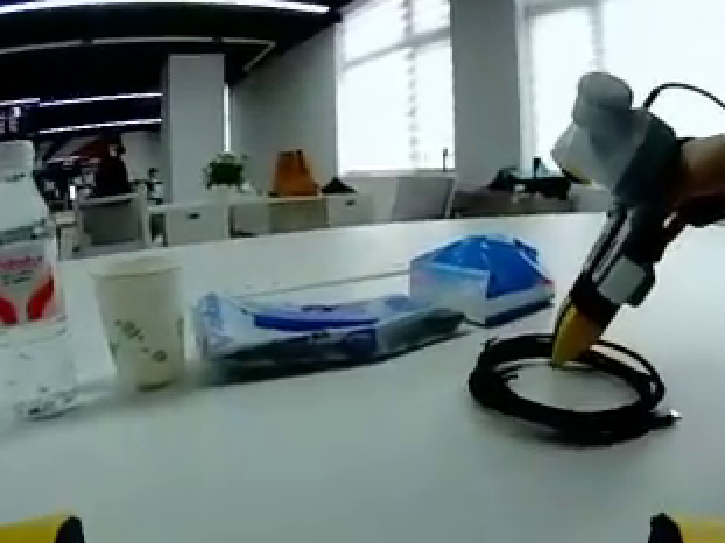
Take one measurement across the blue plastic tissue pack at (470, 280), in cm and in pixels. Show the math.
Actual span ≈ 14.8 cm
Edges: (411, 280), (551, 280)
Span in pixels = 551 - 411 = 140 px
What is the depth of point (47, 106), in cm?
446.5
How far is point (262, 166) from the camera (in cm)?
595.2
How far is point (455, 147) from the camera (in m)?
3.591
